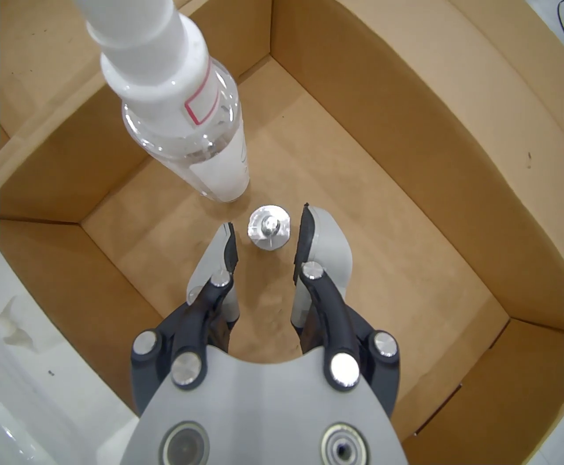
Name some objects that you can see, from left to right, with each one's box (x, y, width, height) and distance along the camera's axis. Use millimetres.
- brown cardboard box: [0, 0, 564, 464], 117 mm
- clear plastic bottle: [75, 0, 174, 202], 54 mm
- silver metal part: [122, 345, 285, 120], 49 mm
- silver metal part: [133, 330, 24, 25], 68 mm
- silver metal part: [162, 421, 48, 44], 44 mm
- silver metal part: [171, 351, 31, 35], 56 mm
- silver metal part: [210, 269, 20, 19], 88 mm
- silver metal part: [302, 261, 22, 19], 89 mm
- silver metal part: [330, 353, 30, 35], 55 mm
- silver metal part: [374, 331, 23, 26], 67 mm

